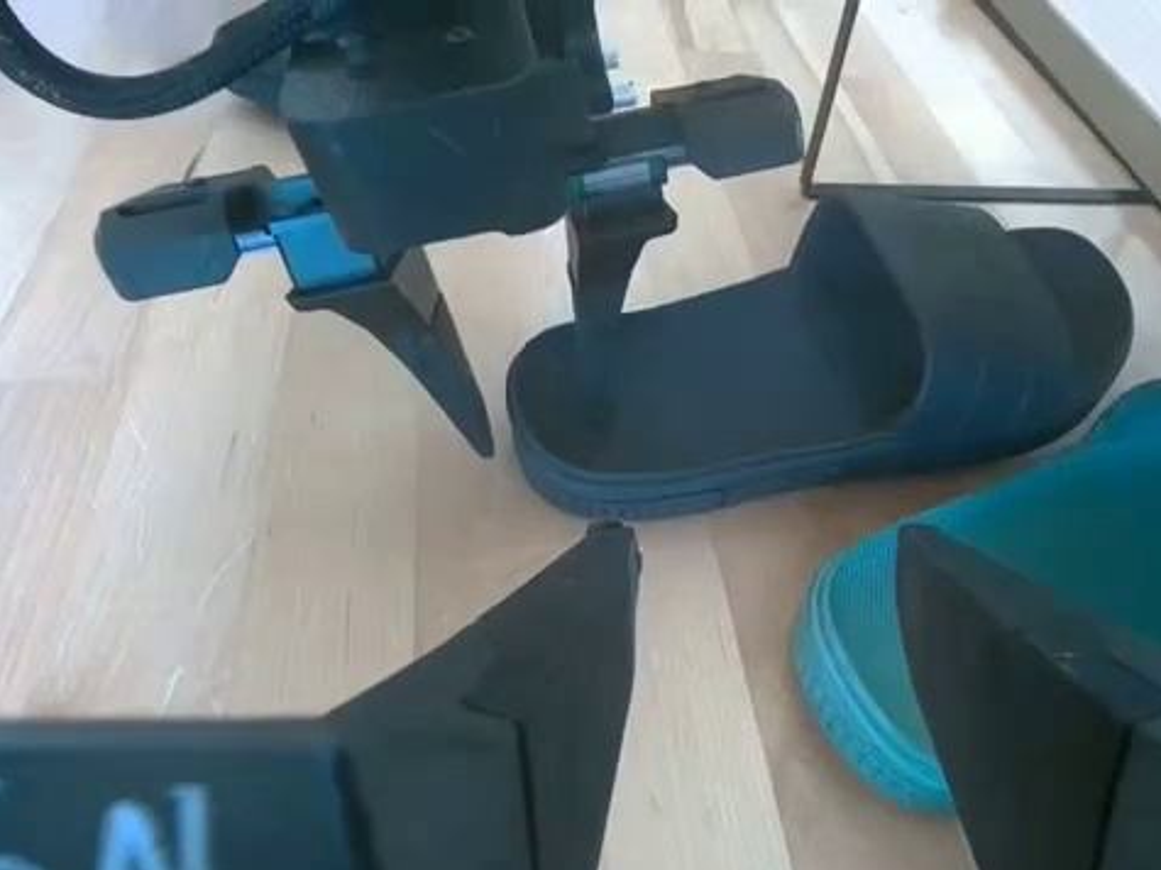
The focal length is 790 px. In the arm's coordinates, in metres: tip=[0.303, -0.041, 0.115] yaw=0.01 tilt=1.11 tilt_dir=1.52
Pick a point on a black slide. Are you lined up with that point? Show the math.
Black slide: at (837, 343)
Going straight down, the gripper lands at: (689, 840)
Error right in the image ≈ 0.049 m
Error up in the image ≈ 0.163 m
Image right, in the arm's axes = (cos(yaw), sin(yaw)) = (cos(0.01), sin(0.01)) = (1.000, 0.010)
Image up, in the arm's axes = (-sin(yaw), cos(yaw)) = (-0.010, 1.000)
Move = error right * image right + error up * image up = 0.049 * (1.000, 0.010) + 0.163 * (-0.010, 1.000) = (0.047, 0.163) m
Target = tip + move = (0.303, -0.041) + (0.047, 0.163) = (0.350, 0.122) m
Distance to move = sqrt(0.047^2 + 0.163^2) = 0.170 m
Lined up (within 0.02 m)? 0.170 >= 0.02, so no
